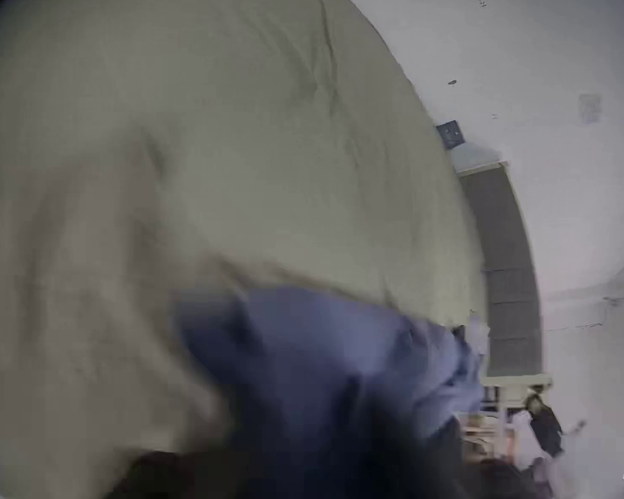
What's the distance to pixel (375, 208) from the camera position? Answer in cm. That's 24.2 centimeters.
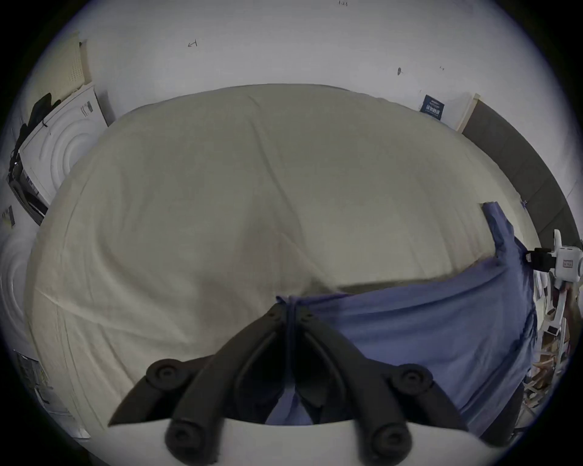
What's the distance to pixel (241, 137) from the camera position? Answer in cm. That's 23.8 centimeters.
